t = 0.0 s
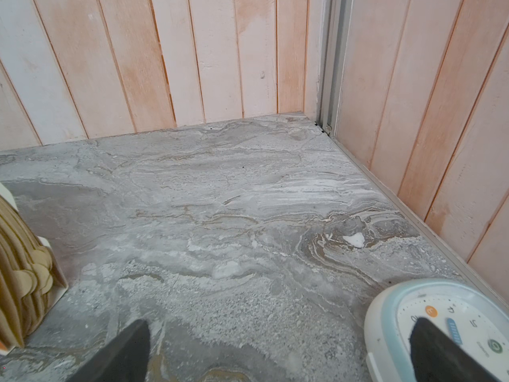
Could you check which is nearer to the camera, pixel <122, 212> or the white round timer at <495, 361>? the white round timer at <495, 361>
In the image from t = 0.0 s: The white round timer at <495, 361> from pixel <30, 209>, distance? 440 millimetres
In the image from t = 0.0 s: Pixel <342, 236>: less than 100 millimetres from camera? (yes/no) no
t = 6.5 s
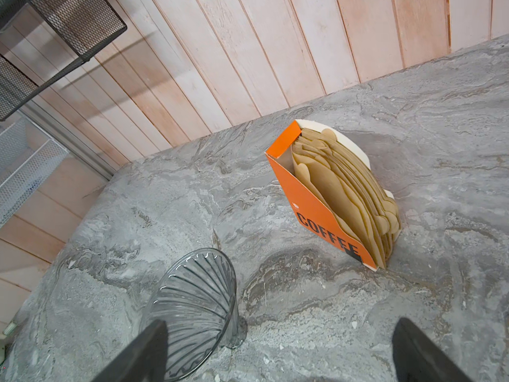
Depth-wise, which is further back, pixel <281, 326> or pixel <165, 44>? pixel <165, 44>
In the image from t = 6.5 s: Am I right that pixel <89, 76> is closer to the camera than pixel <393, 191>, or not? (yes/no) no
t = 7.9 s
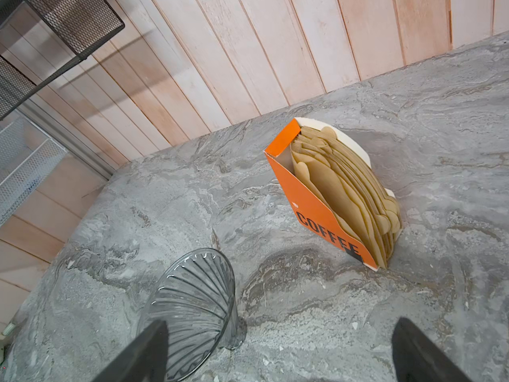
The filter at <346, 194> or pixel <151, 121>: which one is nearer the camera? the filter at <346, 194>
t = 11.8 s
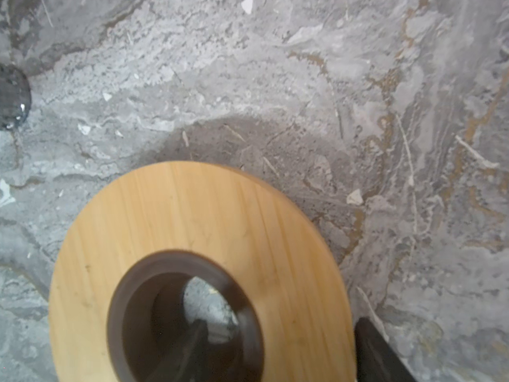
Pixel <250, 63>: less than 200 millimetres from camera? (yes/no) yes
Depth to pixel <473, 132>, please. 90 millimetres
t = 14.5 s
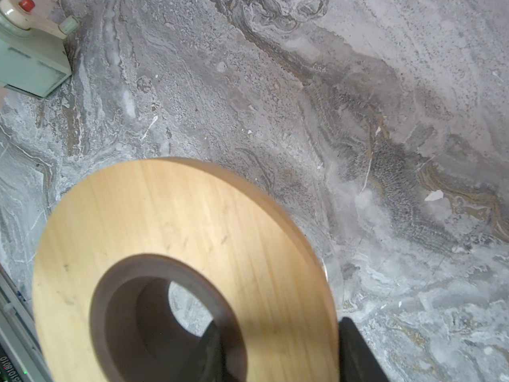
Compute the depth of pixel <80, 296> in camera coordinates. 106 millimetres
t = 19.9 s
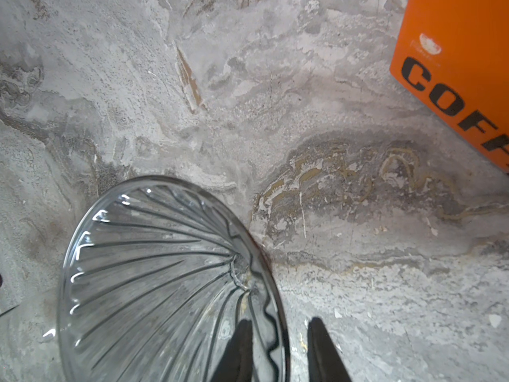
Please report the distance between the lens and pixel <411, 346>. 139 millimetres
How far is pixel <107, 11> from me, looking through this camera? 247 millimetres
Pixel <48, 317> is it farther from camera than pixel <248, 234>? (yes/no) yes
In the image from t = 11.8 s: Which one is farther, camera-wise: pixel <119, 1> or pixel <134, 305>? pixel <119, 1>
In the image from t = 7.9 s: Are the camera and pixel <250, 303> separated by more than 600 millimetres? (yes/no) no
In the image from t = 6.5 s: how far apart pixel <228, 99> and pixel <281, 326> 435 millimetres
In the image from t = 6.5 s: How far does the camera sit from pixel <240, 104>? 572 millimetres
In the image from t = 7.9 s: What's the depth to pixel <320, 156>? 251 millimetres
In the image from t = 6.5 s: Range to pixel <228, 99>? 573 millimetres
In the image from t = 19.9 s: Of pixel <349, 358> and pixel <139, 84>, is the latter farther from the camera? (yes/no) yes
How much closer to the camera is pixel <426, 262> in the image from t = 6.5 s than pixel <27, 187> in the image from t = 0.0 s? 126 millimetres
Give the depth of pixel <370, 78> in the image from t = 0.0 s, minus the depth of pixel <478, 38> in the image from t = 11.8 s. 307 millimetres
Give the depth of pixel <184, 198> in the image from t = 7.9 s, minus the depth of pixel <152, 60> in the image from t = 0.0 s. 113 millimetres
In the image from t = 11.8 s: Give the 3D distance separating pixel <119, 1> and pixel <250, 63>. 70 millimetres
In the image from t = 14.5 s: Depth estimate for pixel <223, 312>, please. 86 millimetres
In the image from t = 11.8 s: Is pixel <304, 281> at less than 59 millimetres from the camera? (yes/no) no
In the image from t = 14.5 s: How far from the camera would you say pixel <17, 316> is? 349 millimetres
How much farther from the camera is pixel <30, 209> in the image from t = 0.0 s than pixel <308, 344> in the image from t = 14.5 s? 254 millimetres
